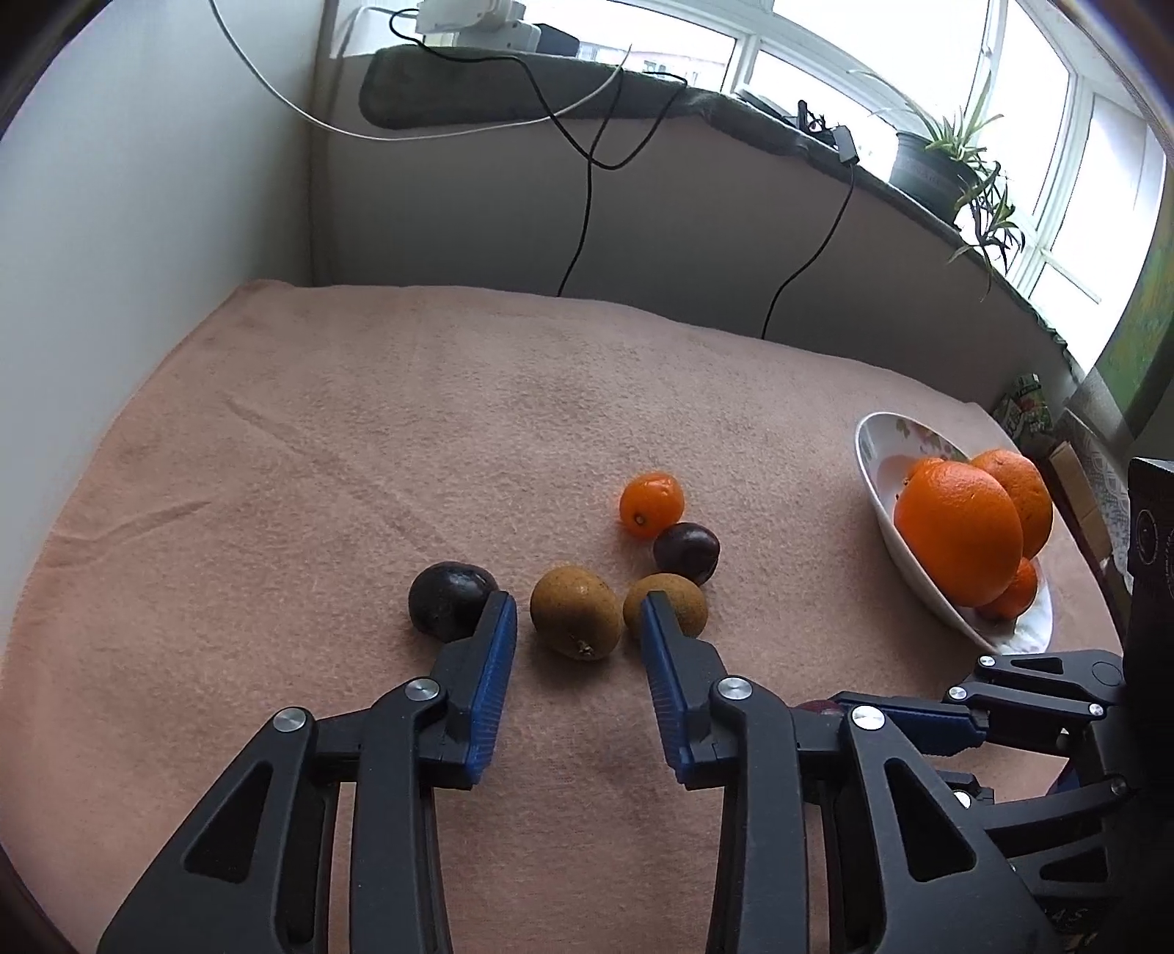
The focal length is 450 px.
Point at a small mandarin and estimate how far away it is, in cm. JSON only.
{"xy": [651, 505], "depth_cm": 16.4}
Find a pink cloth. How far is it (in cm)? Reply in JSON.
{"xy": [330, 441], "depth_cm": 17.1}
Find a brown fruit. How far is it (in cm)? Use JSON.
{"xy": [574, 611], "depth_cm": 12.1}
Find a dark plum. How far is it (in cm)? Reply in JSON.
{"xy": [449, 600], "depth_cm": 12.0}
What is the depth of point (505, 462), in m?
0.18
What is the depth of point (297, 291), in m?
0.25
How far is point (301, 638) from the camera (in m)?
0.12
